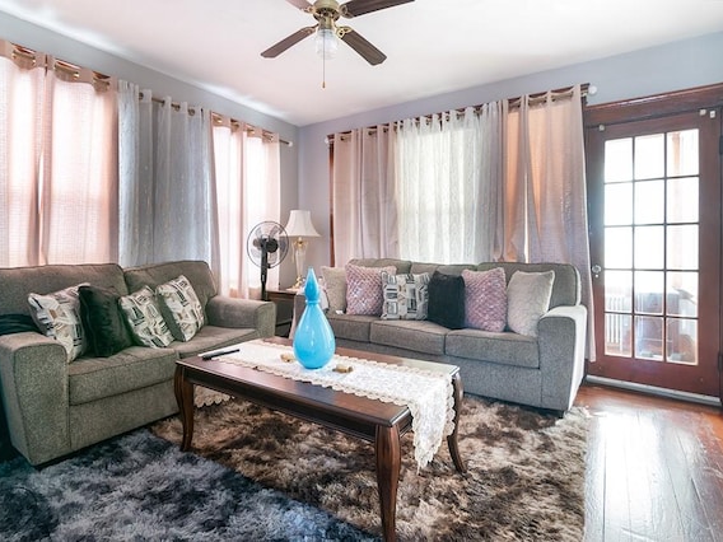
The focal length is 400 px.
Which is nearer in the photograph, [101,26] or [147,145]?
[101,26]

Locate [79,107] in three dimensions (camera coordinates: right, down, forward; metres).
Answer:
(-1.96, -1.14, 2.67)

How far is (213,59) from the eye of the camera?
10.0ft

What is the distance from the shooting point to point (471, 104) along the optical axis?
3.68m

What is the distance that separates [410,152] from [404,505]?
3.13 metres

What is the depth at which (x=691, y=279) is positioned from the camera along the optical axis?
9.58ft

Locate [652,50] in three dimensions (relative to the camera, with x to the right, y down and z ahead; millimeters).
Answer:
(2126, -1619, 2990)

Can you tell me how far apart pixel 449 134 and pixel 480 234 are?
98 cm

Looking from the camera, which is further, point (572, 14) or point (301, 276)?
point (301, 276)

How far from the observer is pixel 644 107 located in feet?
9.87

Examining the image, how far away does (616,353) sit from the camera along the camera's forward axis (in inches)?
125

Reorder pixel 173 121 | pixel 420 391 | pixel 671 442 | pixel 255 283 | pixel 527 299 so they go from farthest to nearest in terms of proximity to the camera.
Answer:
pixel 255 283
pixel 173 121
pixel 527 299
pixel 671 442
pixel 420 391

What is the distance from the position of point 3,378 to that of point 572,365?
303 cm

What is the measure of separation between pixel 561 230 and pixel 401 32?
1.92 metres

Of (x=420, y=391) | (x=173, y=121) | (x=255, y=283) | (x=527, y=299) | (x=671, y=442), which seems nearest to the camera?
(x=420, y=391)

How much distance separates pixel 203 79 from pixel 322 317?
2765 millimetres

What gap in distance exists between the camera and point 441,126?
3.75 meters

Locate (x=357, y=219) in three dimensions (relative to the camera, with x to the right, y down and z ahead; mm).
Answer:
(-53, -550, 4224)

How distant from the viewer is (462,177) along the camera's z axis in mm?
3649

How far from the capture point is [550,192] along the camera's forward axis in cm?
324

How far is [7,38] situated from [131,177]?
3.42 feet

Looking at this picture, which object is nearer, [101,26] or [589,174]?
[101,26]

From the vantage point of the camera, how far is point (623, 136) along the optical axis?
3.12m
